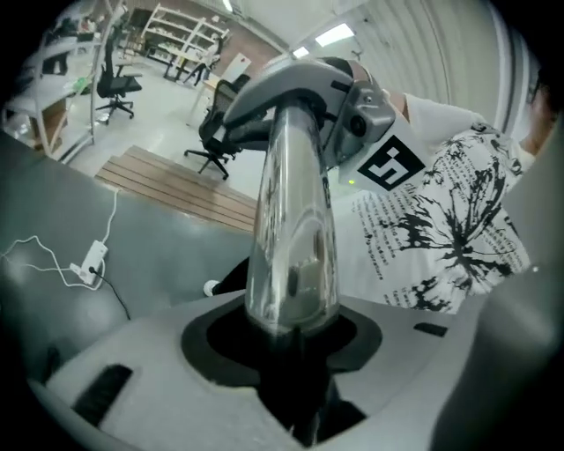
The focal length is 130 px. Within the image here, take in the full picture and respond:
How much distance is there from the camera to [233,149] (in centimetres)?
131.6

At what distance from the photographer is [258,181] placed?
209.8 centimetres

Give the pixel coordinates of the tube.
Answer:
[293, 239]
